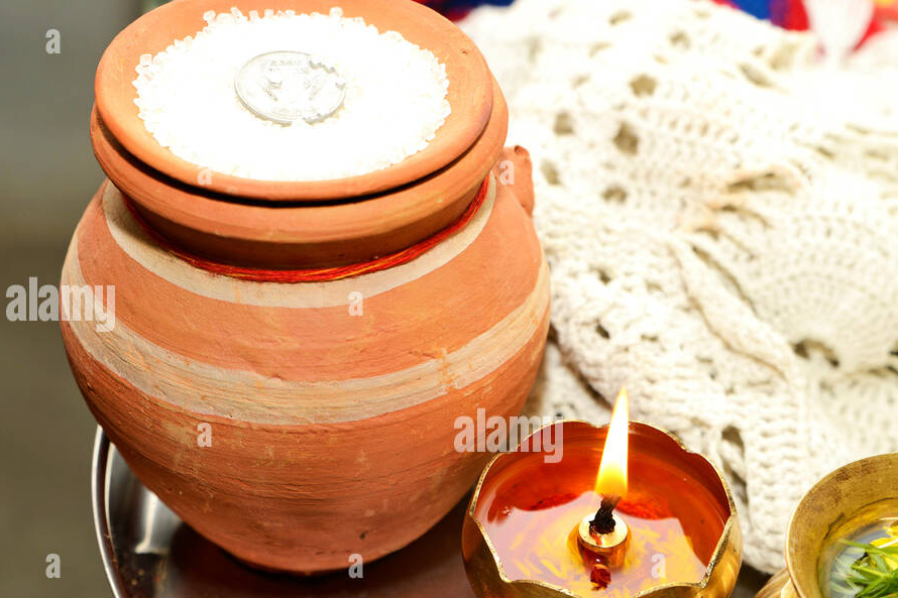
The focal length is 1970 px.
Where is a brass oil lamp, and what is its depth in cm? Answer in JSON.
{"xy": [600, 597], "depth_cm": 45.3}
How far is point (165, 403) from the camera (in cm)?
45.0
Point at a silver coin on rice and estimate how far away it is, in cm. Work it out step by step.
Location: (290, 87)
Edge pixels: (236, 80), (343, 93)
Size in pixels = sqrt((343 - 236)^2 + (93 - 80)^2) = 108 px
Real size ≈ 2.5 cm
Distance = focal length * real size / size in pixels = 1970 * 2.5 / 108 = 45.6 cm
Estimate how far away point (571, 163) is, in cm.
55.1
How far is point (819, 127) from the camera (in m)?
0.547
